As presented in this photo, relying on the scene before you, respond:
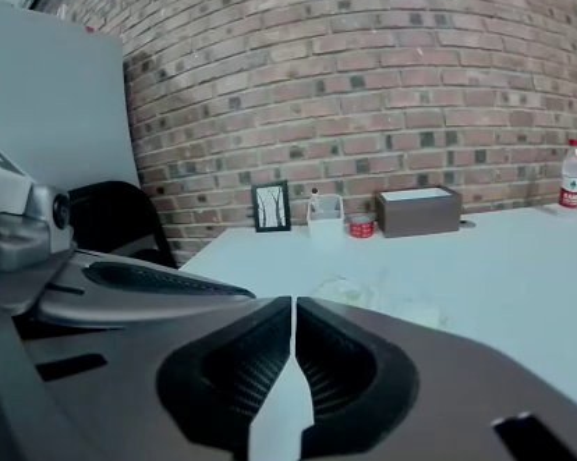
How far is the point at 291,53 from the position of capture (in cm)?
45.0

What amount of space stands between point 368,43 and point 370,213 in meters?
0.479

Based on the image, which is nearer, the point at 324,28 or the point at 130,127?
the point at 324,28

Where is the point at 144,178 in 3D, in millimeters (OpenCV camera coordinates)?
(-565, -184, 719)

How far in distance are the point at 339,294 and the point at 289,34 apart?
25.16 inches

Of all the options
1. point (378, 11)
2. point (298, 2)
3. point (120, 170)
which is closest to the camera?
point (378, 11)

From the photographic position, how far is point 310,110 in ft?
1.668

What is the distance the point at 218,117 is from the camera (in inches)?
22.31

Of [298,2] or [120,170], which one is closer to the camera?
[298,2]

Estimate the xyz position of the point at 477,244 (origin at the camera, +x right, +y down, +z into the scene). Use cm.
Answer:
(41.2, 4.5, 36.9)

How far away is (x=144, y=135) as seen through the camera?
645 millimetres

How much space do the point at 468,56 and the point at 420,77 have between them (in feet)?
0.574

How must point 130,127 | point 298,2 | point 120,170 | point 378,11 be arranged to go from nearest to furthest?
point 378,11 < point 298,2 < point 120,170 < point 130,127

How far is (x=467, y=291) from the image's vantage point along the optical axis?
0.274m

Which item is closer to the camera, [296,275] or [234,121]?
[296,275]

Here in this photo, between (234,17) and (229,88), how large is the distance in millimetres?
229

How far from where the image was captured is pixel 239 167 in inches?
24.41

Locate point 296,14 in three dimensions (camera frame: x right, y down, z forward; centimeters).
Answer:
(1.4, -58.6, 39.7)

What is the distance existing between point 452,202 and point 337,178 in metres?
0.304

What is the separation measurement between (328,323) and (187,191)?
2.417ft

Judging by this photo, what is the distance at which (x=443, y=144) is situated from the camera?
461 mm

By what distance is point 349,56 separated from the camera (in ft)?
1.391

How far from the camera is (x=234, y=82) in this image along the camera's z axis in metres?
0.513
